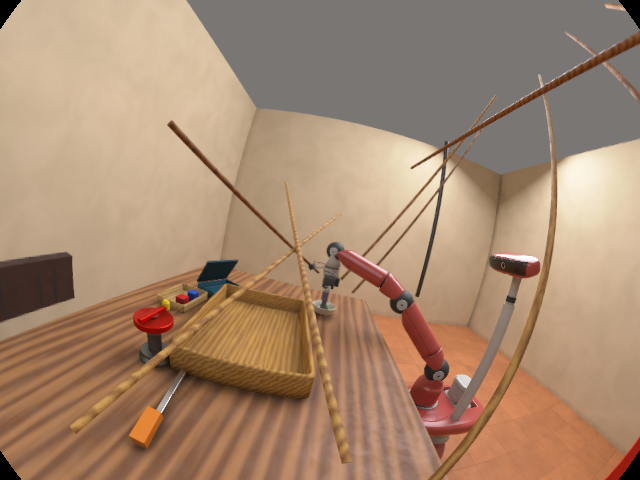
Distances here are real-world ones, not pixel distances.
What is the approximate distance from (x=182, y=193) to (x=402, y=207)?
2795mm

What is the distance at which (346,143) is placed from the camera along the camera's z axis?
3102 millimetres

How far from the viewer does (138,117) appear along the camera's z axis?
1.12 meters

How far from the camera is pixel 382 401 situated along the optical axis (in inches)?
18.40

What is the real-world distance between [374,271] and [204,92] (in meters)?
2.27

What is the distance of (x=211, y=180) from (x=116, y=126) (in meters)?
1.54

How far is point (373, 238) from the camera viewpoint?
3.18 m

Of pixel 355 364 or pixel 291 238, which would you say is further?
pixel 291 238

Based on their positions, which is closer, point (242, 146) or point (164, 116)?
point (164, 116)

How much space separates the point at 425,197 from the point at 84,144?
3756mm

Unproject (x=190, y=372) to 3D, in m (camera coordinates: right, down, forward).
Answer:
(-0.292, 0.298, 0.403)

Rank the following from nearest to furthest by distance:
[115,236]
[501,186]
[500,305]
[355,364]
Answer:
[355,364]
[115,236]
[500,305]
[501,186]

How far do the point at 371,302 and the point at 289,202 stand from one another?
2760mm

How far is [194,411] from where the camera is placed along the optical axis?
310 millimetres

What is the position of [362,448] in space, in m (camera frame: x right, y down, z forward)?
(0.082, 0.401, 0.310)

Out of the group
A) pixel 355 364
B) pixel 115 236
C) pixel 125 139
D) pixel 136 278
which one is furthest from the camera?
pixel 136 278

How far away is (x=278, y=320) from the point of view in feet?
2.67

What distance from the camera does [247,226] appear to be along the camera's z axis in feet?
10.59

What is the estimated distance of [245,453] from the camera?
0.26 meters

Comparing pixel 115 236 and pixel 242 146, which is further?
pixel 242 146

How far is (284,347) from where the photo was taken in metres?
0.64

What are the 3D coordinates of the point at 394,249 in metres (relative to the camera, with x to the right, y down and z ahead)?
(1.064, 0.136, 3.179)

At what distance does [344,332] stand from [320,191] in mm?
2530
